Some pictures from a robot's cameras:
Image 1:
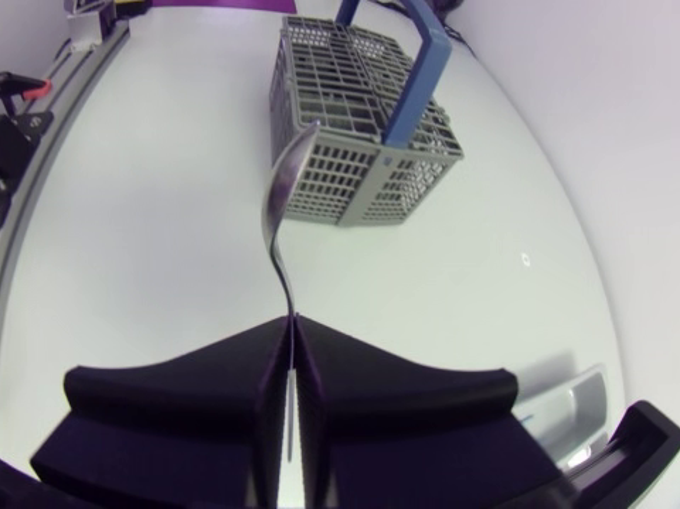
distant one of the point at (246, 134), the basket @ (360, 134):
The point at (246, 134)
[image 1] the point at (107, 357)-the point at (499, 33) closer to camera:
The point at (107, 357)
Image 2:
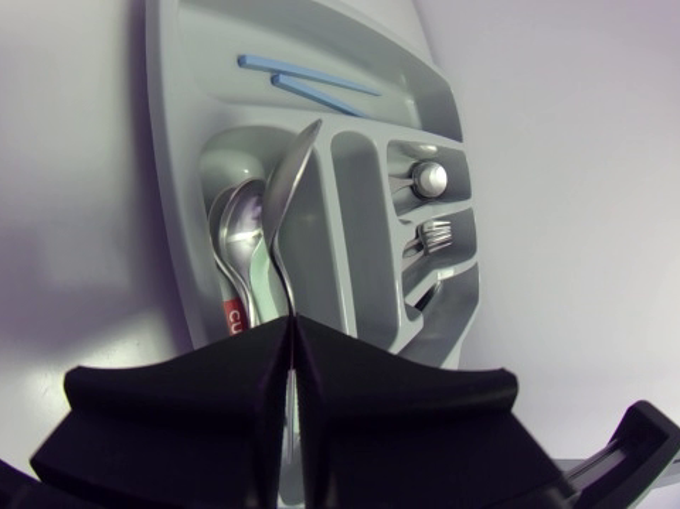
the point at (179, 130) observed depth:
8.7 centimeters
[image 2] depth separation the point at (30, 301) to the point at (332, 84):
14.8 centimeters
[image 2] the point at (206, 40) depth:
12.5 centimeters
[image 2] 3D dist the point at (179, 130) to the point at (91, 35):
7.0 centimeters
